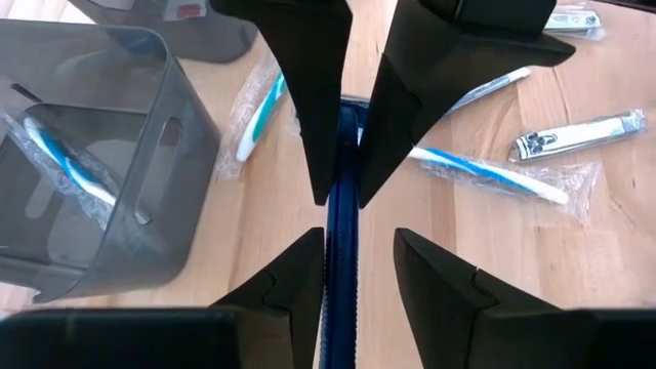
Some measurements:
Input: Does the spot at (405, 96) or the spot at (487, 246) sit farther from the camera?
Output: The spot at (487, 246) is further away.
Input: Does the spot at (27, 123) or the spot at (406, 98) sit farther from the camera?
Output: The spot at (27, 123) is further away.
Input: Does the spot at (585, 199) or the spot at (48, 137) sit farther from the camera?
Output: The spot at (48, 137) is further away.
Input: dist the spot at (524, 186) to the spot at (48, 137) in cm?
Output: Close to 32.9 centimetres.
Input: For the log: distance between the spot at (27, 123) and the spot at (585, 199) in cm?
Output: 38.9 centimetres or so.
